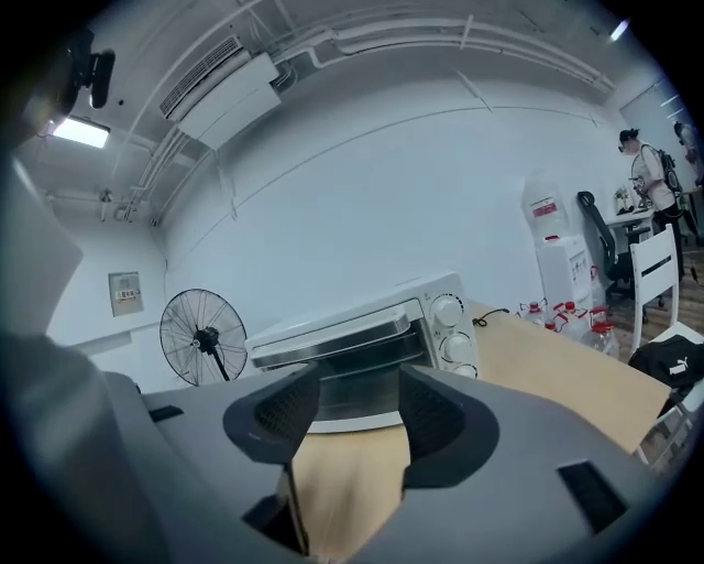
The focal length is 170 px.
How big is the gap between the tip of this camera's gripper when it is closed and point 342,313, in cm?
15.5

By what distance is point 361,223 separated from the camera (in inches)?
44.68

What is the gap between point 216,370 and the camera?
3.371 ft

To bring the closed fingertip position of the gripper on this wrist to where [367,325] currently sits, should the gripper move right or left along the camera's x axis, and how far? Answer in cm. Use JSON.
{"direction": "right", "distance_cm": 2.5}

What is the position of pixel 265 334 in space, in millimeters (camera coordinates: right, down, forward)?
(-172, 101, 294)

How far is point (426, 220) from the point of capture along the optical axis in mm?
1052

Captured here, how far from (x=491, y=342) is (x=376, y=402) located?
1.297 feet

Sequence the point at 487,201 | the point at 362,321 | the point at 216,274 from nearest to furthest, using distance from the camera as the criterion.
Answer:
the point at 362,321
the point at 487,201
the point at 216,274

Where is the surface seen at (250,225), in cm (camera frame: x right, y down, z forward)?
(-94.1, -51.5, 132.4)

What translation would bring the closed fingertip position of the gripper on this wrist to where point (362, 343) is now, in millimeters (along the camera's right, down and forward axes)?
(18, 27, 106)

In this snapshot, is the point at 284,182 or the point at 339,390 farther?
the point at 284,182

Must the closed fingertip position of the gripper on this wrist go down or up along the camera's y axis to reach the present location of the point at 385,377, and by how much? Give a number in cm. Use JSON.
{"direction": "down", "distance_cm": 13.1}

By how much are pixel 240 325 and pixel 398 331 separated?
47.04 inches

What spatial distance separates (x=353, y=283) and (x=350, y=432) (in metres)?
0.939

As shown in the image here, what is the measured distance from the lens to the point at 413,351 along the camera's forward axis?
0.284 meters

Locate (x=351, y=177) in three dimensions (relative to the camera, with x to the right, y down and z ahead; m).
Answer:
(-0.020, -0.780, 1.127)

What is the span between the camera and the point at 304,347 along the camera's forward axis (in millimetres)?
231

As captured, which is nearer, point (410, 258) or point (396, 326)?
point (396, 326)

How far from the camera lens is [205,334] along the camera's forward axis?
3.218 ft

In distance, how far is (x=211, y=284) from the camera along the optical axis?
4.865 ft

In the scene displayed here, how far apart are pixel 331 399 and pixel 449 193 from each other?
1331 mm

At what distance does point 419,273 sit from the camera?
3.566 feet

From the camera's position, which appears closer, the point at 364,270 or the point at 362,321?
the point at 362,321

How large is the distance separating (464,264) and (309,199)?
1.239 meters

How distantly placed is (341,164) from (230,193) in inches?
47.48

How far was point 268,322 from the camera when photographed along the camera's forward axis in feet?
4.440

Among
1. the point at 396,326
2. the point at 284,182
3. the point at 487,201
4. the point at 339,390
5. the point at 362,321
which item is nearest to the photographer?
the point at 396,326
